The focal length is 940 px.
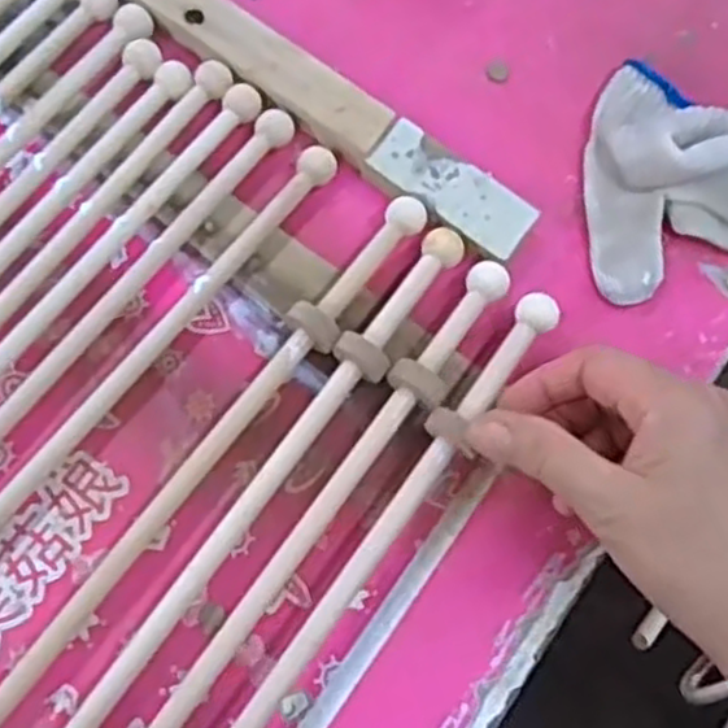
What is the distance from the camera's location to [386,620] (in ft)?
1.338

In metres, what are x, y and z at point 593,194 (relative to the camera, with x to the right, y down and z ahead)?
(0.108, -0.081, 0.451)

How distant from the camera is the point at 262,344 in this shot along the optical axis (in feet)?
1.412

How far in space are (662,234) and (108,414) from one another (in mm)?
270

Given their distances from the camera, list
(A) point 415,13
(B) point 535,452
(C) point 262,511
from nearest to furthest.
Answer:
(B) point 535,452
(C) point 262,511
(A) point 415,13

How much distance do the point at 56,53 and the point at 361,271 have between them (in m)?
0.193

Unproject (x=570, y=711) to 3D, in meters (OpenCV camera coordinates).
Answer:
(0.185, 0.314, 0.893)

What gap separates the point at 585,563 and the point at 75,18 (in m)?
0.354

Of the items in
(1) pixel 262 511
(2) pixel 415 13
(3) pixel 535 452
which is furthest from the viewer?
(2) pixel 415 13

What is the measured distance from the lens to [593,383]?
1.280ft

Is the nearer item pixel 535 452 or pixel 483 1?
pixel 535 452

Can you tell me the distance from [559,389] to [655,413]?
5.0 cm

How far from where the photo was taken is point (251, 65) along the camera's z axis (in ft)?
1.471

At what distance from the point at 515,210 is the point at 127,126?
191mm

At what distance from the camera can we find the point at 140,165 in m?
0.444

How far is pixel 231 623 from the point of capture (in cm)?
39.5

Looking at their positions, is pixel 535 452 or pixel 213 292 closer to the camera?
pixel 535 452

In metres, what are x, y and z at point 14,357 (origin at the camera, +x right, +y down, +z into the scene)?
(-0.159, -0.003, 0.417)

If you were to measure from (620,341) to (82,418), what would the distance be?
0.247 meters

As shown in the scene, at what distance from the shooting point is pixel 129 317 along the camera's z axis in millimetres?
427

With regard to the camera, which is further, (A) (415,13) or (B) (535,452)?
(A) (415,13)

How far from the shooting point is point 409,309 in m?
0.424

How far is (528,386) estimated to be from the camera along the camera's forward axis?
406mm
